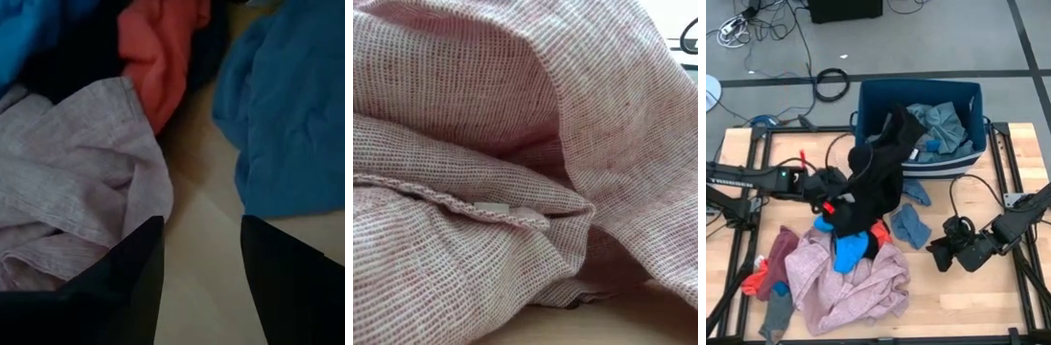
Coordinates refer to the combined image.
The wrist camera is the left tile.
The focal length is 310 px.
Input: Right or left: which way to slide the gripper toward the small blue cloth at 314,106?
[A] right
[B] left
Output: A
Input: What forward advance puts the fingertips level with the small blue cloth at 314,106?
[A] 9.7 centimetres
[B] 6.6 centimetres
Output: B
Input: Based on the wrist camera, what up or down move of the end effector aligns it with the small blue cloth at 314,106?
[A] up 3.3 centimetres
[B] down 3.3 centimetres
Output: A
